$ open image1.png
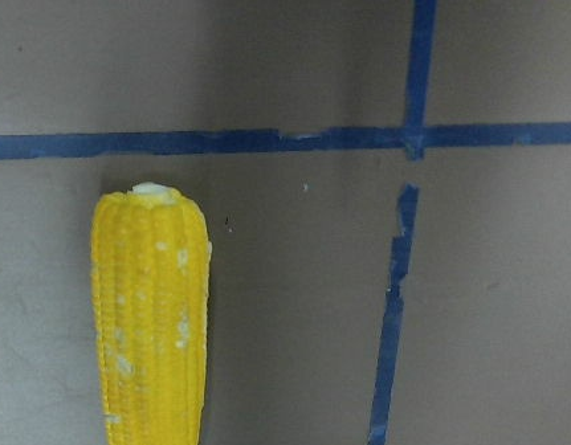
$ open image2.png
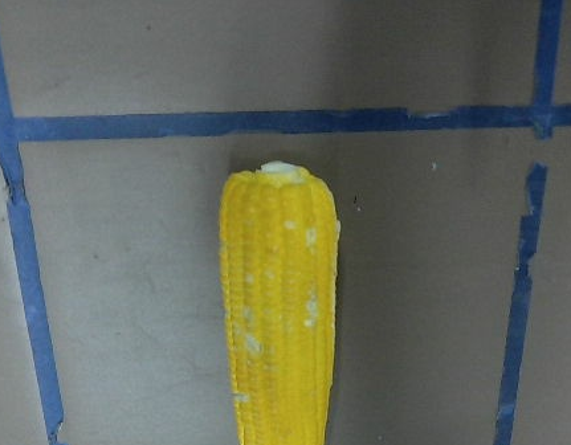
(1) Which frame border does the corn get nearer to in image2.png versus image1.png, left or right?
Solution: right
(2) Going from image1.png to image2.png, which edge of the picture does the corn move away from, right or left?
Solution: left
